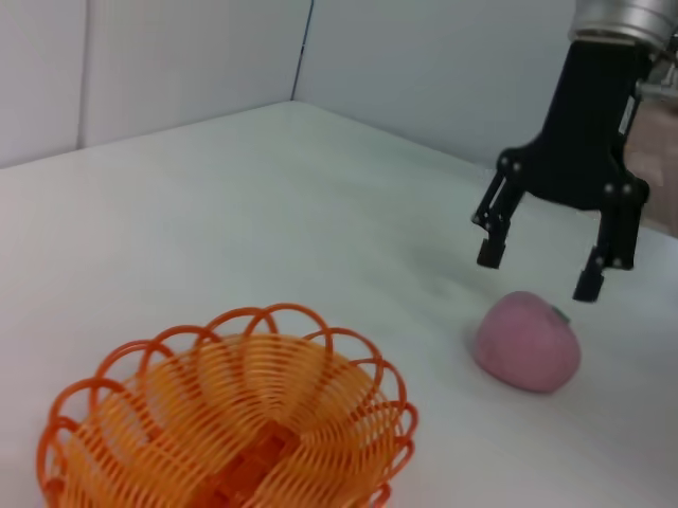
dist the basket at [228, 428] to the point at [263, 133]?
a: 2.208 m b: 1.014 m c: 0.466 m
c
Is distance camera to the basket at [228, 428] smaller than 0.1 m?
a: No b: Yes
a
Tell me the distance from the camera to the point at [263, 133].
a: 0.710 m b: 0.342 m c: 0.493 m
a
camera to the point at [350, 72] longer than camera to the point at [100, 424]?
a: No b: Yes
b
